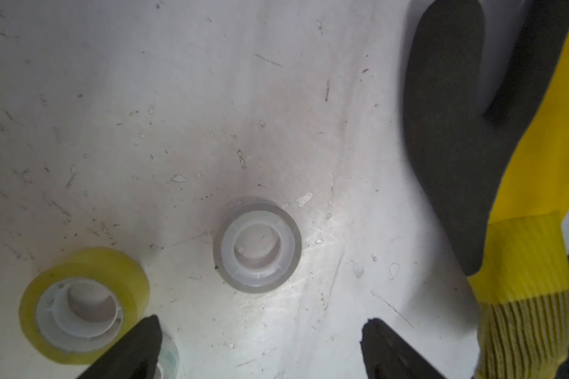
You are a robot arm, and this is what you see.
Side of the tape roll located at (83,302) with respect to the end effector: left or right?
Pretty sure it's left.
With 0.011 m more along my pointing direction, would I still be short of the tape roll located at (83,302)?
Yes.
